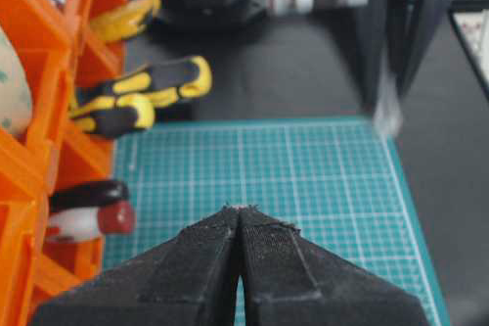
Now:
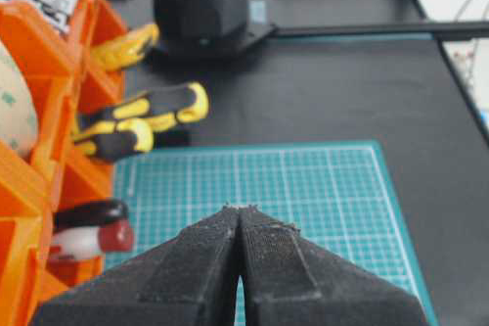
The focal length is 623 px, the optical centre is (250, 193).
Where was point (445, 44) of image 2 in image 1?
[455, 16]
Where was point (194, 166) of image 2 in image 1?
[197, 142]
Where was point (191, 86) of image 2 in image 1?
[193, 60]
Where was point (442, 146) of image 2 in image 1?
[452, 122]
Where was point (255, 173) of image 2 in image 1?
[260, 149]
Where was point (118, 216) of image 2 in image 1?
[118, 197]
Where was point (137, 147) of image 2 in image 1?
[138, 123]
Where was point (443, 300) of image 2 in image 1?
[451, 281]
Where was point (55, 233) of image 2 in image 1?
[52, 215]
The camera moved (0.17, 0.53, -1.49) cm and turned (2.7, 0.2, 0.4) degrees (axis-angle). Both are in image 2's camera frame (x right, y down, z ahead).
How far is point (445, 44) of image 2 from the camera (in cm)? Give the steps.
Match in image 1: (455, 16)
Lens distortion: small
With the camera's turn undone = (455, 16) rotated by (-2.7, -0.2, -0.4) degrees = (449, 46)
Disparity in x = 449 − 445 = 4 px, too small to triangulate
Estimated depth ≈ 82.7 cm
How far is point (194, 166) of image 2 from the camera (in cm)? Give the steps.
Match in image 1: (197, 142)
Lens distortion: small
With the camera's turn undone = (197, 142) rotated by (-2.7, -0.2, -0.4) degrees = (195, 172)
Disparity in y = 172 − 166 = 6 px, too small to triangulate
Estimated depth ≈ 63.9 cm
